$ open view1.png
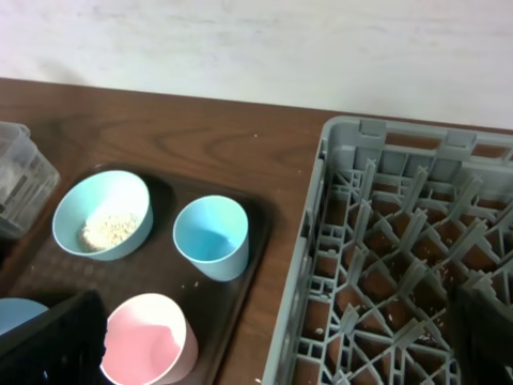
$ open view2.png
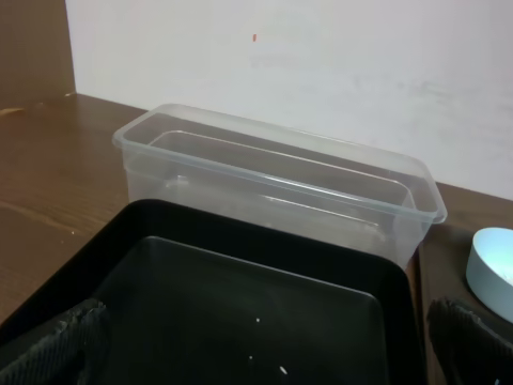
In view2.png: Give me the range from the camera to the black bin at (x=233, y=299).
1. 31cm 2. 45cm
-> 1
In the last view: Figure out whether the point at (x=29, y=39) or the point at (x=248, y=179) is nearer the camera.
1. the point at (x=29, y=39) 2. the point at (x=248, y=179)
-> 2
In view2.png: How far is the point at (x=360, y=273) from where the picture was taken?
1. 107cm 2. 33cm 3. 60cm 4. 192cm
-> 2
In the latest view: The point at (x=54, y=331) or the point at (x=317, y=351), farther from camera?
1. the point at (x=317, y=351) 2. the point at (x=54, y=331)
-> 1
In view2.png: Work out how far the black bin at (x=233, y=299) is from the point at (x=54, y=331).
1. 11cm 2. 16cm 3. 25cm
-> 3
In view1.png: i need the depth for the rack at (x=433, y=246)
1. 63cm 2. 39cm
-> 2
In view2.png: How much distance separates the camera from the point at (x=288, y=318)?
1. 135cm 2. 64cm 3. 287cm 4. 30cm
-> 4
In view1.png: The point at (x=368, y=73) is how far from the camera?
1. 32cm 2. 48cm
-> 2
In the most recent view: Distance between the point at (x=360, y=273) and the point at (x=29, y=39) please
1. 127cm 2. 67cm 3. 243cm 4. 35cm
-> 2
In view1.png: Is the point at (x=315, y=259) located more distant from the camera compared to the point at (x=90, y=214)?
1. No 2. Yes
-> 1
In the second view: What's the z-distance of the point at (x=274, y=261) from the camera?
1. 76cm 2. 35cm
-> 2
